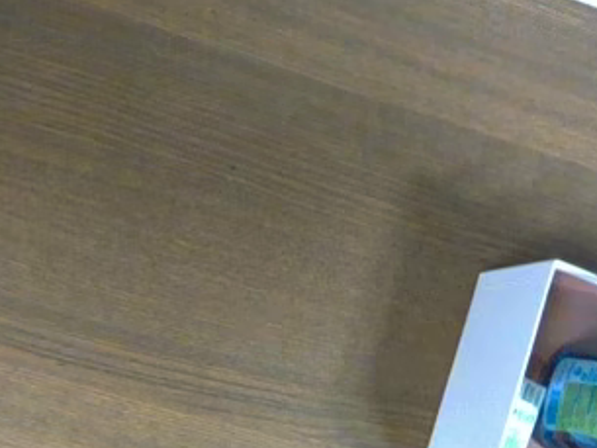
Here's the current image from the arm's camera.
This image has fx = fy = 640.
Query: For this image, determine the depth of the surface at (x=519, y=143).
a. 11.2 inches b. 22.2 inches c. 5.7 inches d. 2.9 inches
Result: b
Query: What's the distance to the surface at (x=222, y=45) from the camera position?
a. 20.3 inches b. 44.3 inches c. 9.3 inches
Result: a
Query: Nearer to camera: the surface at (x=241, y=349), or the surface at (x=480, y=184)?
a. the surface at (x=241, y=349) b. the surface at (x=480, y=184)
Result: a
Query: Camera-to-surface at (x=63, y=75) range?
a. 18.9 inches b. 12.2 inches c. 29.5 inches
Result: a
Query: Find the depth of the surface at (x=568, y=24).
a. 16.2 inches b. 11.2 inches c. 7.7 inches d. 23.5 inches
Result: d
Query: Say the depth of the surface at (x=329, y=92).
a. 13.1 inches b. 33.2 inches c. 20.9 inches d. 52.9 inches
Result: c
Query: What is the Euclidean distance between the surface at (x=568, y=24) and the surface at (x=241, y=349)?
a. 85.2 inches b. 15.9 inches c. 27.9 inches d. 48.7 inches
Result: b
